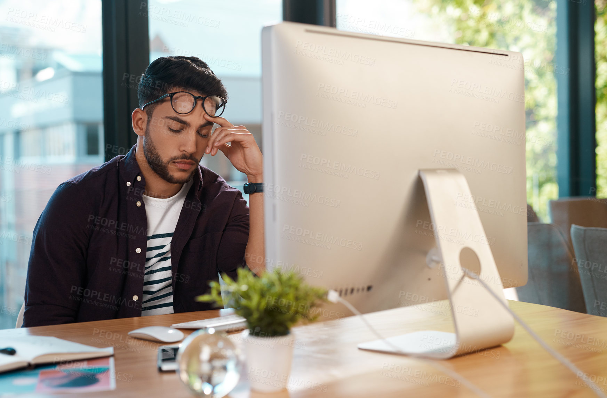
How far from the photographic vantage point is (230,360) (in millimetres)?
628

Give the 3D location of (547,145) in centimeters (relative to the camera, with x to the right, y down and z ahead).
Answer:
(177, -38, 357)

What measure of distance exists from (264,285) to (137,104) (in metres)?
1.45

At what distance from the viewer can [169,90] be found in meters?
1.51

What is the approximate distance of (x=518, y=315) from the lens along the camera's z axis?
1.13m

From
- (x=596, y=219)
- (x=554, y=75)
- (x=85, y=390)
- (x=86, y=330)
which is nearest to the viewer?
(x=85, y=390)

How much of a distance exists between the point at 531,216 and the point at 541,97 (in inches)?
59.8

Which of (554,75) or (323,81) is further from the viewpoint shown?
(554,75)

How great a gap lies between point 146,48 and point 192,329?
1.31 meters

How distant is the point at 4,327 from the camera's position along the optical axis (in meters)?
1.87

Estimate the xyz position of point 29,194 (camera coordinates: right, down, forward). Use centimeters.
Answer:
(-103, -2, 185)

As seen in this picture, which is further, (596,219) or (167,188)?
(596,219)

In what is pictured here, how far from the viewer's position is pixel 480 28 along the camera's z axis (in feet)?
11.0

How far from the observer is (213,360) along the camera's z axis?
24.4 inches

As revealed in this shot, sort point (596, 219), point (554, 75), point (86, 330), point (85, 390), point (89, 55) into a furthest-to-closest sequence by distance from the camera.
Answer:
point (554, 75)
point (596, 219)
point (89, 55)
point (86, 330)
point (85, 390)

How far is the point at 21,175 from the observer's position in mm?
1826

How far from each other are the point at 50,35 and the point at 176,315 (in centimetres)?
126

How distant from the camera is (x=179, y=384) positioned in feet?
2.36

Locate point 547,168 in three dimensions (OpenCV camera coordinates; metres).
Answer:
(1.77, -0.22, 3.57)

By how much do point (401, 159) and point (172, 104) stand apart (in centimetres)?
91

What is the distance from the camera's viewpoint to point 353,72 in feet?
2.46

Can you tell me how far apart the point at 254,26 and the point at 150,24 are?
0.47m

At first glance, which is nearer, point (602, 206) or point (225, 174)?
point (225, 174)
